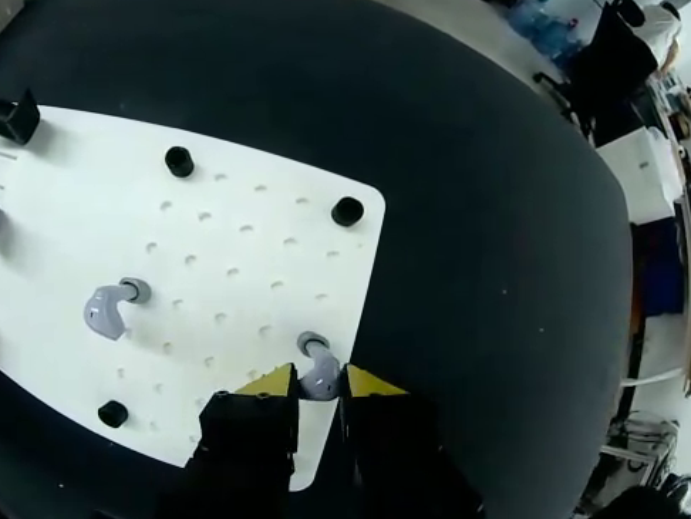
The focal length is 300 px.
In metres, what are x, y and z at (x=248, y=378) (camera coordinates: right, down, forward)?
(-0.041, 0.052, 0.118)

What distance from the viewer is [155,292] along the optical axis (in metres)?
0.111

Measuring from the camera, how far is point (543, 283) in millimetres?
189

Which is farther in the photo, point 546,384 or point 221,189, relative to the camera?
point 546,384

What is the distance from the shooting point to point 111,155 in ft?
0.358

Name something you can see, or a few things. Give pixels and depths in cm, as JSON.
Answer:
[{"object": "board", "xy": [229, 195], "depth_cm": 12.6}]

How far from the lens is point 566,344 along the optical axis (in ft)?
0.636

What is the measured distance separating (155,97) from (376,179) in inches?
5.32

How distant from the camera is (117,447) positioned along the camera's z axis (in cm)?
9.7

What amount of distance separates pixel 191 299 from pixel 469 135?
197 mm

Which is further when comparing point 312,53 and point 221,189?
point 312,53

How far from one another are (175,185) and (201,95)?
0.059 metres

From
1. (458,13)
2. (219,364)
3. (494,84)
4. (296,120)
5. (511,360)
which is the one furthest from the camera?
(458,13)

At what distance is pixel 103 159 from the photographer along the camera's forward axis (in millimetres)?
107

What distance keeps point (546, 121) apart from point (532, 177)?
0.091m

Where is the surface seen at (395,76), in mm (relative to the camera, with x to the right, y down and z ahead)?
(36, -123, 174)

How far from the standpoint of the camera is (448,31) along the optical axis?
4.383 feet

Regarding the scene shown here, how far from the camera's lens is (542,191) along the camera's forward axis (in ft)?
0.666
